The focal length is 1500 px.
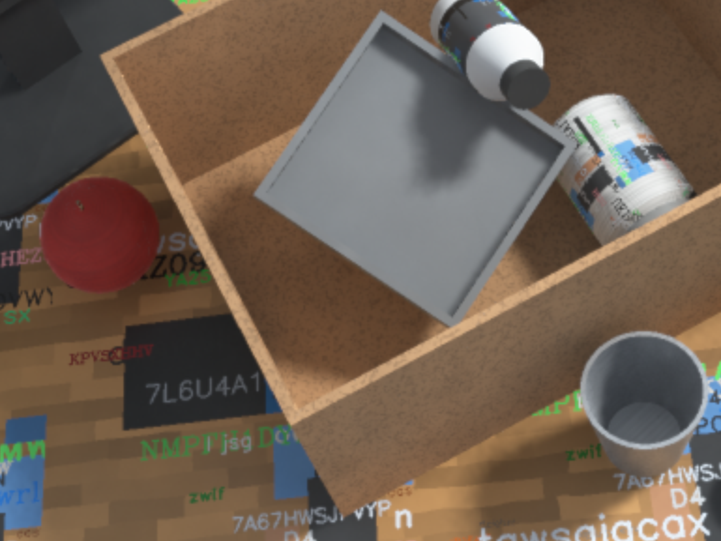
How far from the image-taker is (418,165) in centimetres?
101.0

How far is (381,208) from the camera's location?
100.5 centimetres

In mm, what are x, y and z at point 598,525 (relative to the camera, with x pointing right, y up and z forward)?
(154, -165, 968)

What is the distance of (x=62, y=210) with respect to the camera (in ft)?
3.464

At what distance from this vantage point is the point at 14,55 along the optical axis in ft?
3.799

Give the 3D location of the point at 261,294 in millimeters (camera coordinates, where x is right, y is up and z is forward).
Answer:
(-71, -17, 1083)

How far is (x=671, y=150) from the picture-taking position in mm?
1080

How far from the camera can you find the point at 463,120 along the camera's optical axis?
1014 millimetres

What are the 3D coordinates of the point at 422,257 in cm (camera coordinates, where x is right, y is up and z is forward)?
(4.1, 0.9, 100.4)

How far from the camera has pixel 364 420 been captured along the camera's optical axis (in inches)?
35.07

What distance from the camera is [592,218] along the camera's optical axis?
3.324 feet

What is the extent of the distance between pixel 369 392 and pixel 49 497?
0.295 metres

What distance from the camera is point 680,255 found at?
2.994 ft
